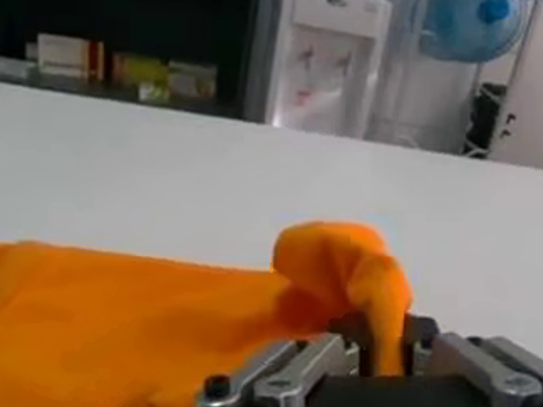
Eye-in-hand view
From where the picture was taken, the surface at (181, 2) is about 68 in away.
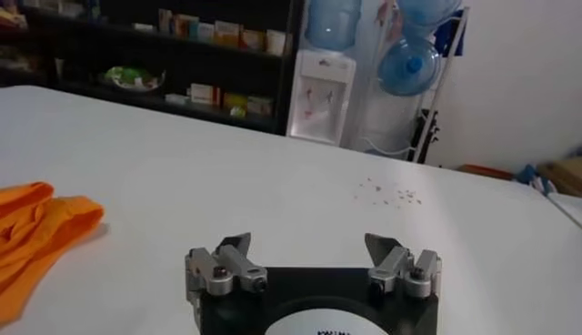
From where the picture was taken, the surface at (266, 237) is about 15 in away.
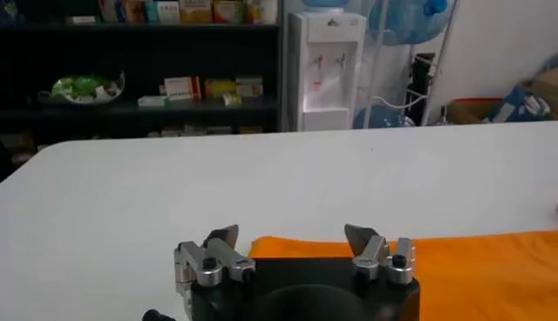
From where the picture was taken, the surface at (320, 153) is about 16 in away.
